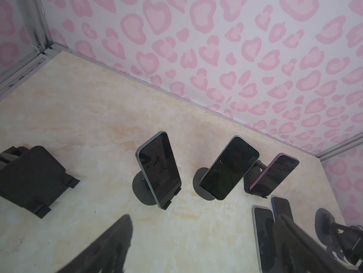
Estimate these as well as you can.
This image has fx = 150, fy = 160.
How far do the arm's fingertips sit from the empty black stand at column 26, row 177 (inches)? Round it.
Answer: 11
